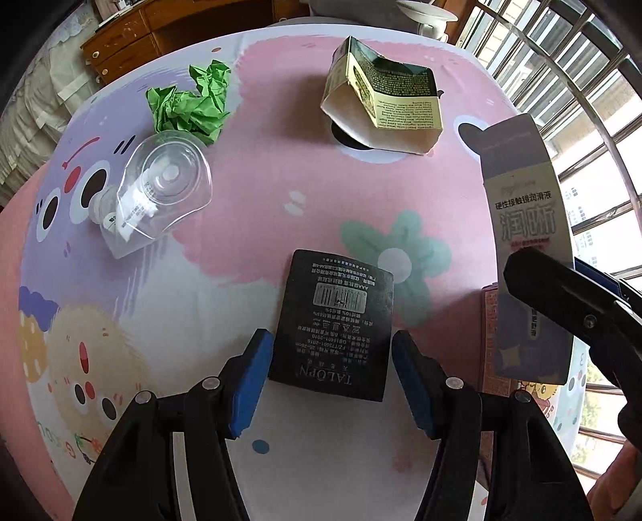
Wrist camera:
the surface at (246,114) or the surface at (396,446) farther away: surface at (246,114)
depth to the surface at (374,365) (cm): 12
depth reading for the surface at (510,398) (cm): 6
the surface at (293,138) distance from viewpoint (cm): 15
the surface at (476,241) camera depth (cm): 15
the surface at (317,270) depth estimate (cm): 13
